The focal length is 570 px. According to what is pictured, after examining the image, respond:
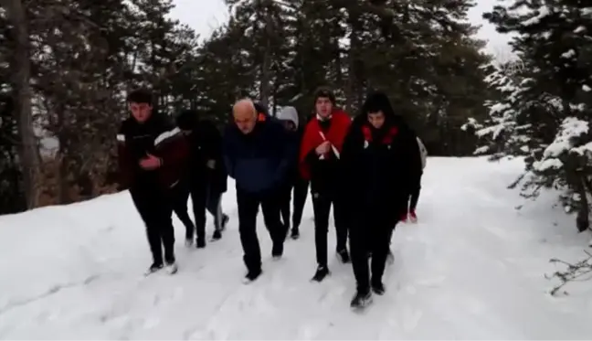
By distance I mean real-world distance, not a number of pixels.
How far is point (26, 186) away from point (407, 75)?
53.2ft

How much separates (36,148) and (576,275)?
39.1ft

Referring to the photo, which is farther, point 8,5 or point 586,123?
point 8,5

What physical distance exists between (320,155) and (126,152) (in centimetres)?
204

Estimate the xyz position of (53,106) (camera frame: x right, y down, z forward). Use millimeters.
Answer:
(-6602, -1741, 15500)

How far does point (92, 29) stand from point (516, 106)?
35.8 ft

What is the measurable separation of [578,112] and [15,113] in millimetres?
13658

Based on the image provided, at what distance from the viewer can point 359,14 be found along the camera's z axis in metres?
22.6

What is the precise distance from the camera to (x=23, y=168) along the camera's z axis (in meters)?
13.4

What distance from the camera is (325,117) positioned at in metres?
6.02

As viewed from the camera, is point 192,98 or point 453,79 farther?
point 192,98

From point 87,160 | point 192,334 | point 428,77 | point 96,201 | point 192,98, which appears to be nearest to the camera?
point 192,334

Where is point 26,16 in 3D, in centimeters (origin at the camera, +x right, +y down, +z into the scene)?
(-600, -342, 1270)

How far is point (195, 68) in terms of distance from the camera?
3138 cm

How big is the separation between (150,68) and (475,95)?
17.0 meters

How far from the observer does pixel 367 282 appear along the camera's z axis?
5.40 metres

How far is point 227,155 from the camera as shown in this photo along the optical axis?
6039 millimetres

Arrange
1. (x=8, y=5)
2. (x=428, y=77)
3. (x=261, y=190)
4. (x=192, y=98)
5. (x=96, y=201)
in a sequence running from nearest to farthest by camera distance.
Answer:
(x=261, y=190) < (x=96, y=201) < (x=8, y=5) < (x=428, y=77) < (x=192, y=98)

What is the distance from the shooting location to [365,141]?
17.0 feet

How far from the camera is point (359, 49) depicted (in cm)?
2352

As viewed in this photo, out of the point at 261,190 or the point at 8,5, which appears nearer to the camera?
the point at 261,190

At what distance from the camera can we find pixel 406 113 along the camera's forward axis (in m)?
23.8

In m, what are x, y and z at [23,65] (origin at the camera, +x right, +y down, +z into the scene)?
(-6.14, -2.37, 12.83)
